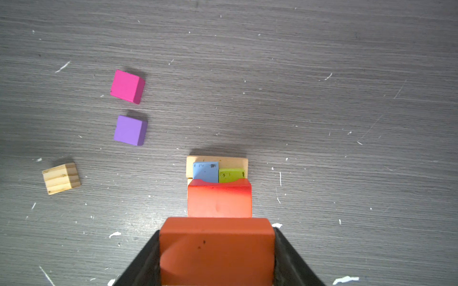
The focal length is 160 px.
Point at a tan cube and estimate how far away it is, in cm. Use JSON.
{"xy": [61, 177], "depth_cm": 19.5}
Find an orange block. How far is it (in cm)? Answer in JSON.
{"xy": [213, 251], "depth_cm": 8.0}
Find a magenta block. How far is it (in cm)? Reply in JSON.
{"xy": [127, 85], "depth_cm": 19.2}
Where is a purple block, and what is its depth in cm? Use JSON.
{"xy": [131, 127], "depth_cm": 19.3}
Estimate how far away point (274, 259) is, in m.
0.082
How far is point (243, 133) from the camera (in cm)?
20.7
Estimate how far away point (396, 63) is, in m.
0.204
